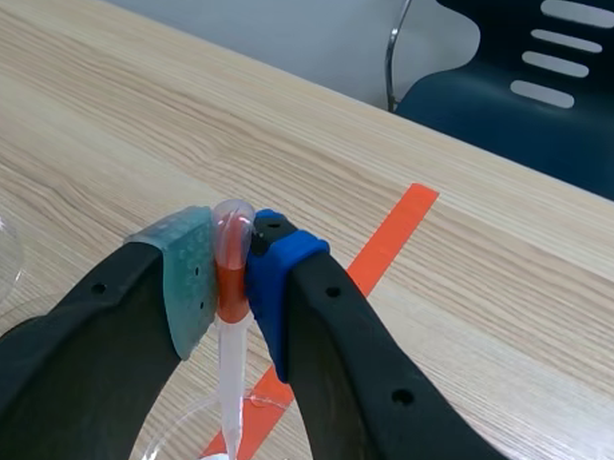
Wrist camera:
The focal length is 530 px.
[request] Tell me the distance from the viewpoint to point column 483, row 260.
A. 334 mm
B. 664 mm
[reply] A
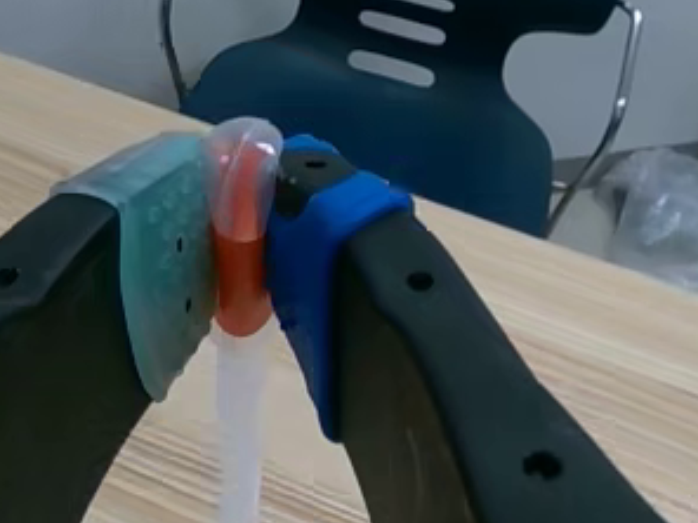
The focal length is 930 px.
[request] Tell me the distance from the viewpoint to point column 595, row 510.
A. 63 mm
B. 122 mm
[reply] A
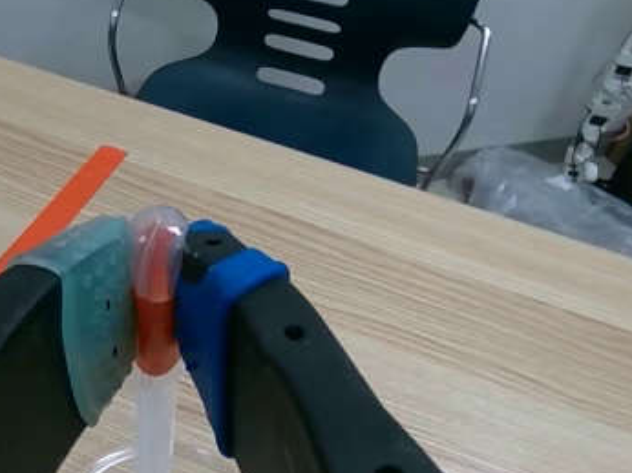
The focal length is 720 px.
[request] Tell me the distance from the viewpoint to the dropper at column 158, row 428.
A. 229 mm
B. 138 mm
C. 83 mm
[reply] B
